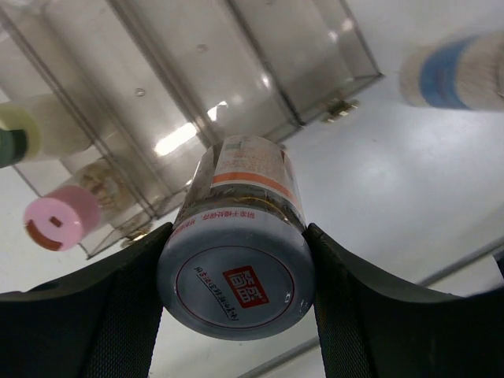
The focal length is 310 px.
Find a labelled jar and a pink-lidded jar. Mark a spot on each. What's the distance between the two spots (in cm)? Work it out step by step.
Labelled jar: pixel (237, 261), depth ≈ 11.0 cm
Pink-lidded jar: pixel (61, 222), depth ≈ 24.0 cm
Gap across the image ≈ 14.4 cm
Depth gap = 24.0 − 11.0 = 13.0 cm
Straight-line distance = √(gap across the image² + depth gap²) = √(14.4² + 13.0²) = 19.4 cm
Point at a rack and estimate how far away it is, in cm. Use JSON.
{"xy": [299, 71], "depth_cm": 31.5}
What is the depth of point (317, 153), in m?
0.341
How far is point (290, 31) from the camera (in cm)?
30.4
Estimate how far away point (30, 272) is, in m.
0.374
